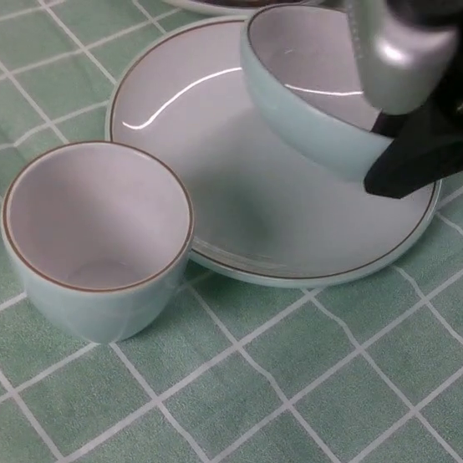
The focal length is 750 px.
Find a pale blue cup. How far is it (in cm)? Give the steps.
Location: (96, 207)
Edges: (66, 331), (120, 145)
Apparent size = sqrt((120 - 66)**2 + (331 - 145)**2) = 194 px
Actual size ~ 8.0 cm
Depth = focal length * actual size / apparent size = 750 * 8.0 / 194 = 30.9 cm
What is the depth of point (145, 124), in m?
0.397
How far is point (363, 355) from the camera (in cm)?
37.0
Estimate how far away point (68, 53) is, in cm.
42.8
